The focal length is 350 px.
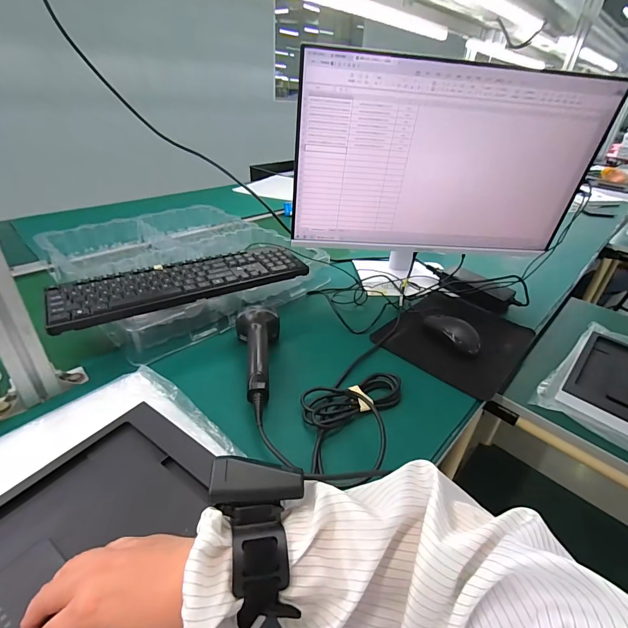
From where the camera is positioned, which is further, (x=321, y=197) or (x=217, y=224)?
(x=217, y=224)

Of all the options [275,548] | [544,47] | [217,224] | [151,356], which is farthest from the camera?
[544,47]

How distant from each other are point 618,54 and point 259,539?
2.831m

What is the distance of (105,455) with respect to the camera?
36.4cm

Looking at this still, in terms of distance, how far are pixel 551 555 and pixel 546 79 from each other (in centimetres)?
65.2

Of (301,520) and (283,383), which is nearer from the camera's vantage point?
(301,520)

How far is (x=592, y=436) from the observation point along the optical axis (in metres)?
0.499

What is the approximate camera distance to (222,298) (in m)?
0.636

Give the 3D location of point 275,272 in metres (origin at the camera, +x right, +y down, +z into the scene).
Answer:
(-0.068, -0.074, 0.626)

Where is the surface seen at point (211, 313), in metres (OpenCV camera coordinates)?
(-0.176, -0.001, 0.606)

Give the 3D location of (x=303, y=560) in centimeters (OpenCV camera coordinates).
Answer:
(-0.7, 16.0, 22.9)

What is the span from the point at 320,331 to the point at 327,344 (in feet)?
0.097

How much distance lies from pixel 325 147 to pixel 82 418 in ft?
1.705

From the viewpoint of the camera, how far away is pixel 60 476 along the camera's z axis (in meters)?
0.343

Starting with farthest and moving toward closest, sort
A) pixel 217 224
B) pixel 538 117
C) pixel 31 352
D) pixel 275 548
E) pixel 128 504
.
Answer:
pixel 217 224
pixel 538 117
pixel 31 352
pixel 128 504
pixel 275 548

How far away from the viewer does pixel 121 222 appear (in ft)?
2.793

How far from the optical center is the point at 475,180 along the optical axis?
2.129ft

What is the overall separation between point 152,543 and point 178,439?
5.20 inches

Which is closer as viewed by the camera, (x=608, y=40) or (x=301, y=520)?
(x=301, y=520)

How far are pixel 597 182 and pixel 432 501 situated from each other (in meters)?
2.253

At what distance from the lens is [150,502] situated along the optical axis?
13.00 inches

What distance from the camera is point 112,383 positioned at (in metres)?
0.465

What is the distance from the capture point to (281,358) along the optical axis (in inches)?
21.96
